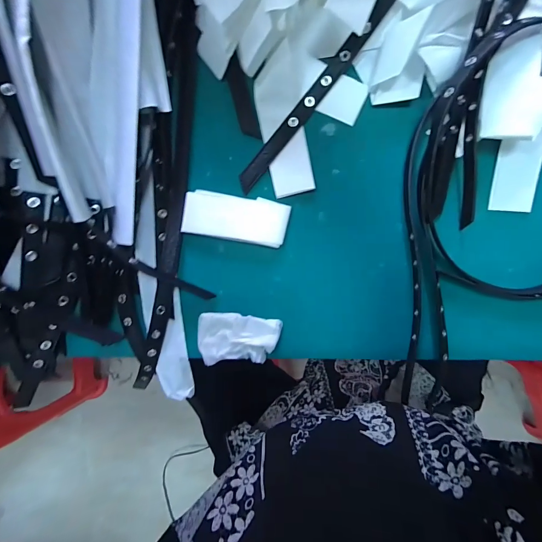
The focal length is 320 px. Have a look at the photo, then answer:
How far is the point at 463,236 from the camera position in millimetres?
388

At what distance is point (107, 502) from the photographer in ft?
4.45

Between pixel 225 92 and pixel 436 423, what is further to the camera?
pixel 225 92

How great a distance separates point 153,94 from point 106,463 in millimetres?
1508

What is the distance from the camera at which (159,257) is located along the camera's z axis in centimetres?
38.6

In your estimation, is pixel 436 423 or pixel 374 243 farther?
pixel 374 243

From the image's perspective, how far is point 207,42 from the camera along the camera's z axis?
0.37 meters

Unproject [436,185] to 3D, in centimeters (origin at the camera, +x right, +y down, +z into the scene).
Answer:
(18.4, -9.5, 36.2)

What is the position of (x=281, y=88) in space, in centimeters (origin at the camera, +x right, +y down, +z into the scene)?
(1.2, -20.3, 36.5)

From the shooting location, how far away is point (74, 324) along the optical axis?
1.326ft

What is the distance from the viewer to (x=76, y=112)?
33.7 cm

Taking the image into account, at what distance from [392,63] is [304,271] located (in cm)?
24.0

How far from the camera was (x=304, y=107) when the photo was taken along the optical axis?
37.6 cm

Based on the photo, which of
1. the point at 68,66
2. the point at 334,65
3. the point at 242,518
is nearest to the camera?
the point at 242,518

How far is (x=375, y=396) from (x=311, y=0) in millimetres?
498

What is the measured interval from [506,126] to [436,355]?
265 millimetres

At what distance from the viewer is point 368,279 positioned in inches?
15.55

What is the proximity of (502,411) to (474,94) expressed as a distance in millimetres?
1200

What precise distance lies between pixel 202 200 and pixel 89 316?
19.7 cm

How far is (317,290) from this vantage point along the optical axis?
15.59 inches

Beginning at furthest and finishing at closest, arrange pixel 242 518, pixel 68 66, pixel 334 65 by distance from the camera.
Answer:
pixel 334 65 → pixel 68 66 → pixel 242 518

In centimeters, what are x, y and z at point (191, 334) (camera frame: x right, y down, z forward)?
(-9.9, 7.9, 40.6)

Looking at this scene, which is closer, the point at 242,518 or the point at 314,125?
the point at 242,518
